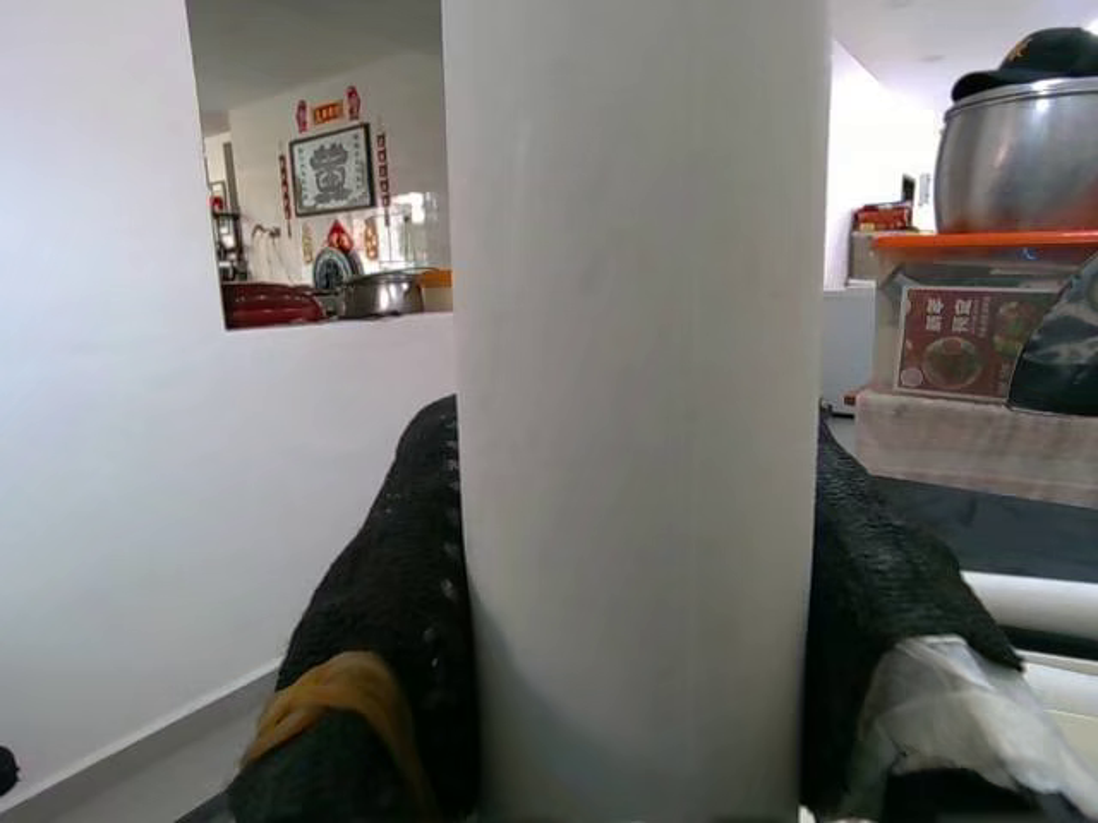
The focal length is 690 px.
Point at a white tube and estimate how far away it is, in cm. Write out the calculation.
Location: (639, 141)
Endpoints: (460, 410), (814, 410)
Span in pixels = 814 - 460 = 354 px
True span ≈ 3.2 cm
Depth = focal length * true span / span in pixels = 690 * 3.2 / 354 = 6.2 cm
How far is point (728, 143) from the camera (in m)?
0.060
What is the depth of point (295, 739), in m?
0.062
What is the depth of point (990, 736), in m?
0.063
